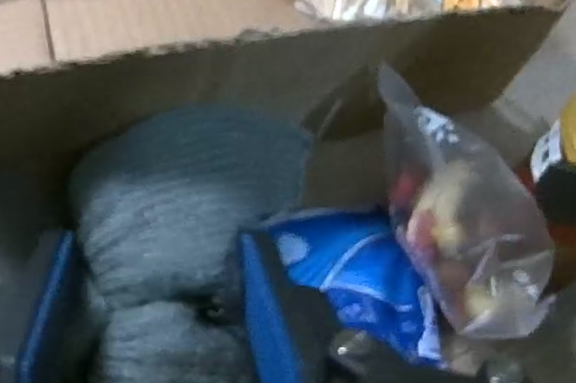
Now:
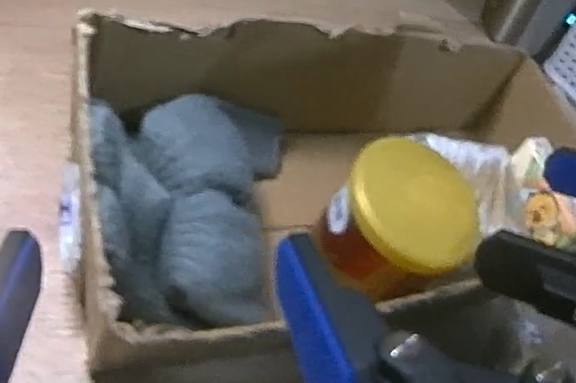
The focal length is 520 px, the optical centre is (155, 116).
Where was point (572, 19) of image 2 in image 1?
out of view
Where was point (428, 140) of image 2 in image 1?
out of view
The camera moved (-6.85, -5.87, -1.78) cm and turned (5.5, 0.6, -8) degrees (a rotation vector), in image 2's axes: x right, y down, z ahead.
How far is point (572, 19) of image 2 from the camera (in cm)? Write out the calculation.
Same point in image 1: out of view, so can't triangulate
Depth: about 34.3 cm
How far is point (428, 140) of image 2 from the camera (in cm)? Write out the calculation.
Same point in image 1: out of view, so can't triangulate
Depth: about 23.4 cm
